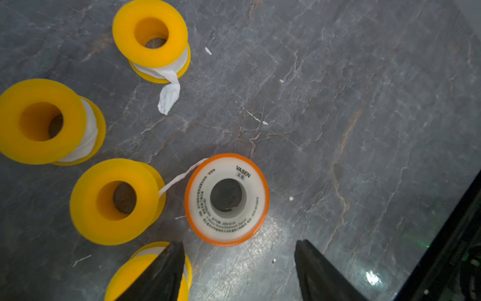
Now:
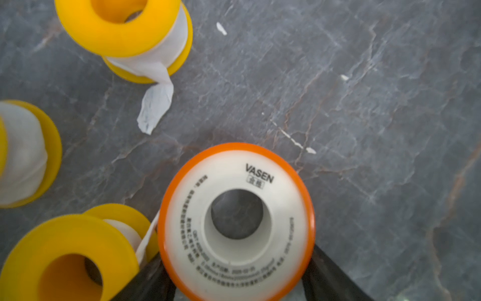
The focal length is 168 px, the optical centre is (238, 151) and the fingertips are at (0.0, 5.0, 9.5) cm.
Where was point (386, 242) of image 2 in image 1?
[309, 173]
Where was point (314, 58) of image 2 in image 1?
[264, 69]
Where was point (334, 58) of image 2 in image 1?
[275, 70]
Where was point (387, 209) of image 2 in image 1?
[309, 154]
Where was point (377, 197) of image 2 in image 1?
[303, 148]
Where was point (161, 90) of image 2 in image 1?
[172, 88]
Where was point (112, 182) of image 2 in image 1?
[142, 145]
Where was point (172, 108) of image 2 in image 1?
[179, 98]
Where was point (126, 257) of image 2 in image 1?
[152, 188]
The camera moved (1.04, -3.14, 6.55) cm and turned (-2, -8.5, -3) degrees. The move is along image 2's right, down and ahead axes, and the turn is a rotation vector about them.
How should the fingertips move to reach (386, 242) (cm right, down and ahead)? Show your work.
In image 1: (309, 173)
Lens distortion: small
With the camera's turn undone = (309, 173) rotated by (2, 8.5, 3) degrees = (339, 173)
Parallax in y = 173 - 242 = -69 px
Pixels from centre = 173 - 151 = 22 px
Depth = (focal length · move down - pixels from centre · move ahead) / parallax = (168 · (-3.14) - 22 · 6.55) / (-69) = (-527.52 - 144.1) / (-69) = -671.62 / (-69) = 9.7 cm
Right of the camera ≈ 8.6 cm
Down from the camera ≈ 4.9 cm
Offset = (right, down, depth) - fingertips = (8.6, 4.9, 9.7) - (0.0, 5.0, 9.5) = (8.6, -0.1, 0.2) cm
Between the fingers? no
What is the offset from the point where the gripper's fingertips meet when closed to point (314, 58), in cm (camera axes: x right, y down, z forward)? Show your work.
In image 1: (264, 69)
Lens distortion: small
With the camera's turn undone = (264, 69) rotated by (2, 8.5, 3) degrees = (296, 61)
Parallax in x = 296 - 314 = -18 px
Pixels from centre = 296 - 238 = 58 px
Depth = (focal length · move right - pixels from centre · move ahead) / parallax = (168 · 1.04 - 58 · 6.55) / (-18) = (174.72 - 379.9) / (-18) = -205.18 / (-18) = 11.4 cm
Right of the camera ≈ 5.1 cm
Down from the camera ≈ -5.9 cm
Offset = (right, down, depth) - fingertips = (5.1, -5.9, 11.4) - (0.0, 5.0, 9.5) = (5.1, -10.9, 1.9) cm
Between the fingers? no
